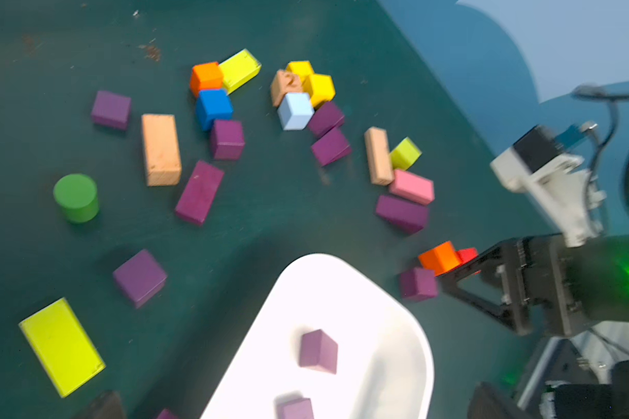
Approach-axis distance from fingertips to the small dark purple matte brick at pixel (227, 128), please. In inches, please. ~11.3 in
Approach-axis distance from fingertips to the purple cube at pixel (138, 277), please. In inches, please. ~6.1 in
Is it a move to the right to line the TCP up with the small dark purple matte brick at pixel (227, 128)? no
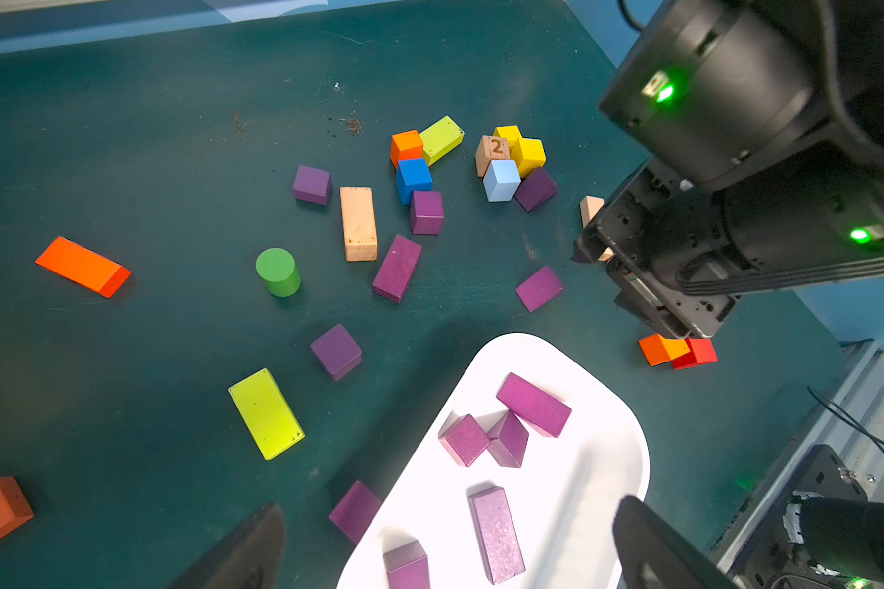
Approach-axis distance from fingertips to the purple cube at pixel (337, 350), please. In inches, please. ~6.3 in
Is it a move to the right to line the TCP up with the purple cube at pixel (337, 350)? no
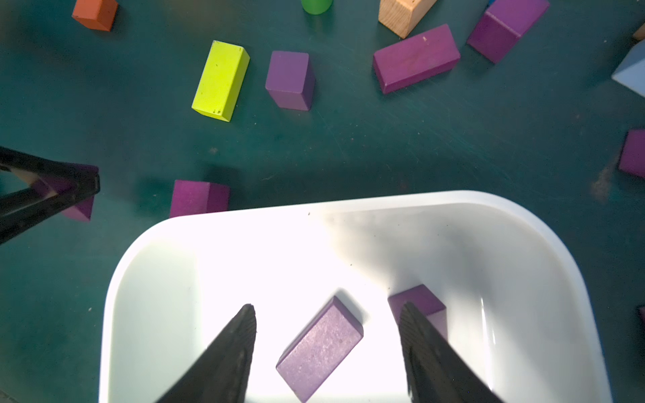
Approach-axis distance from fingertips to the shallow white plastic storage bin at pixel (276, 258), please. In inches, please. ~3.1 in
Is it a move to the right to line the TCP up with the orange cube at pixel (92, 13)? no
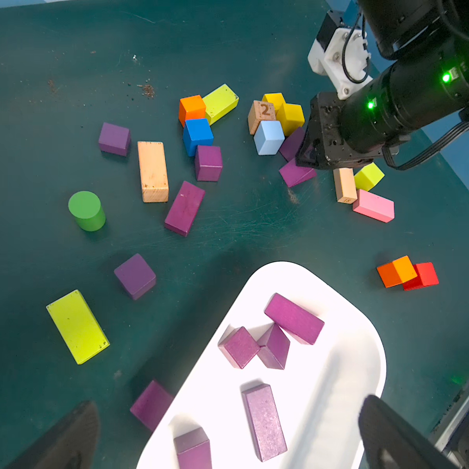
Approach-axis distance from fingertips to the purple cube at pixel (135, 274), please. In inches, please. ~6.2 in
Is it a move to the right to line the TCP up with the purple cube at pixel (135, 274)? no
